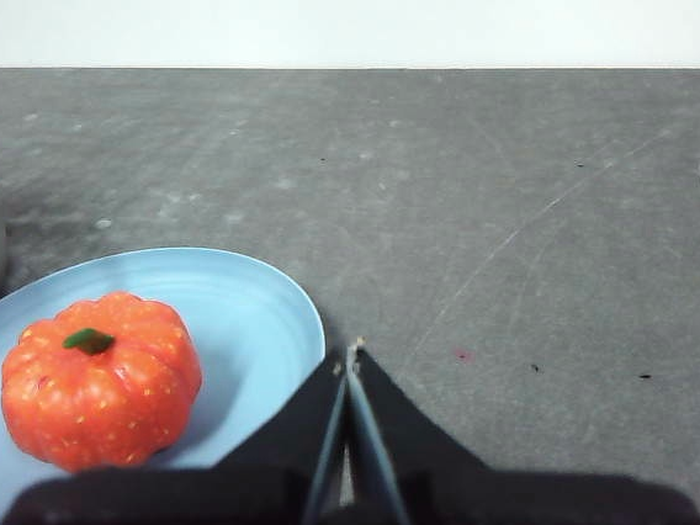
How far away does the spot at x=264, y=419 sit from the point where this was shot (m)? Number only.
0.266

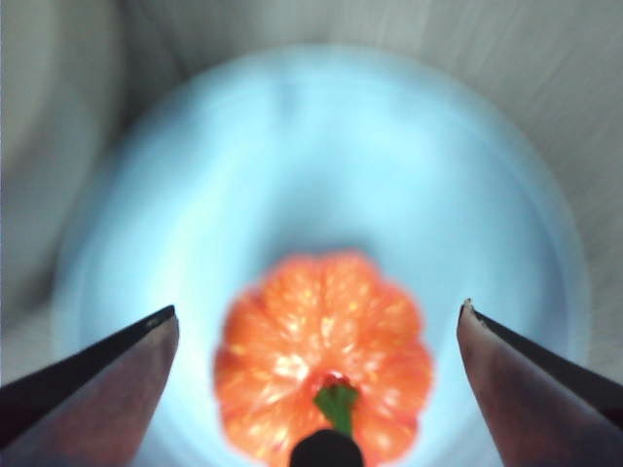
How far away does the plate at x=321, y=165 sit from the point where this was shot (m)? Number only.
0.195

